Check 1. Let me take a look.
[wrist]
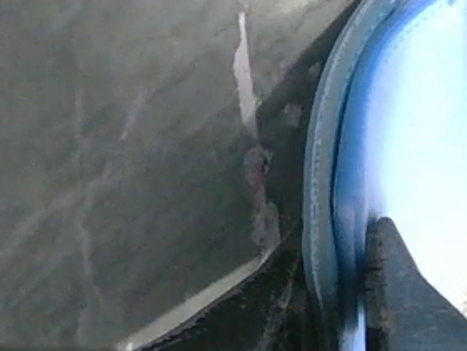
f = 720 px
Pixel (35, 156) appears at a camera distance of 107 millimeters.
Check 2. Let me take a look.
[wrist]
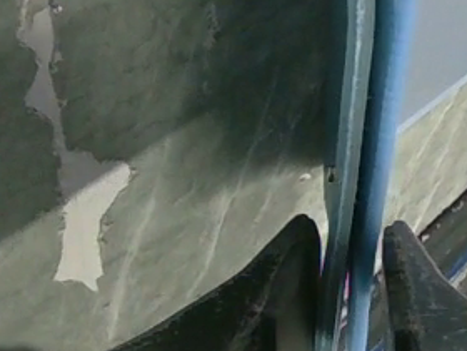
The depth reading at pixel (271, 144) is 189 millimeters.
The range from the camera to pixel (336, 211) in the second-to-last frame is 136 millimeters.
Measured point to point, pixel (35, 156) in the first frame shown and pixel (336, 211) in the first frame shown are 55 millimeters apart.
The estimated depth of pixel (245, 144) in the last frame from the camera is 181 millimeters.
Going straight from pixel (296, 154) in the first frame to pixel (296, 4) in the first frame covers 32 millimeters.
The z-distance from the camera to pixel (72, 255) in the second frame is 158 millimeters.
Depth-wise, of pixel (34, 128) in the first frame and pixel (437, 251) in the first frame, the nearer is pixel (34, 128) in the first frame.
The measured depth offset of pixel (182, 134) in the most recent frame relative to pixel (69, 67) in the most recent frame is 30 millimeters.
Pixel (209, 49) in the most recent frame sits 153 millimeters from the camera.
